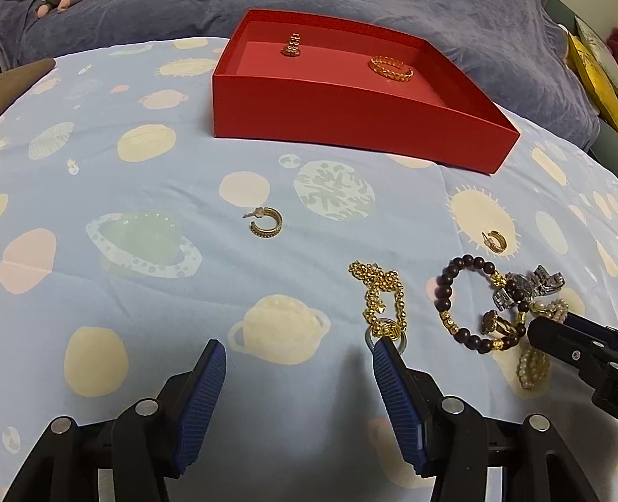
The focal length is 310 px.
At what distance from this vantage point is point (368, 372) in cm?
12.9

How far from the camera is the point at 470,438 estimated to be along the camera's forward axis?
5.9 centimetres

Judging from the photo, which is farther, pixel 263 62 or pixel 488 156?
pixel 263 62

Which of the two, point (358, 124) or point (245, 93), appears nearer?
point (245, 93)

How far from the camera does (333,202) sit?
18.5 centimetres

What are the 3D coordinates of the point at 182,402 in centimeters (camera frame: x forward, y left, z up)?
(7.4, 3.5, -4.2)

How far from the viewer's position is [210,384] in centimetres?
9.5

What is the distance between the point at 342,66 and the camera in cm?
32.1

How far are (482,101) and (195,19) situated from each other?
0.738 meters

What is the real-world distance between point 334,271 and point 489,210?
14.7 centimetres

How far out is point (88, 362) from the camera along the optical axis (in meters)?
0.106

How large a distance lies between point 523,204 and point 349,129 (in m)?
0.174

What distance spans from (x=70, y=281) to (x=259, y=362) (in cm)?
10.6

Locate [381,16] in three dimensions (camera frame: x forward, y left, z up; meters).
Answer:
(0.637, -0.194, 0.622)

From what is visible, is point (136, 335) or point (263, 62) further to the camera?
point (263, 62)

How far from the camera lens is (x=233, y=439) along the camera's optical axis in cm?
10.3

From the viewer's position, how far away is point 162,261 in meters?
0.143
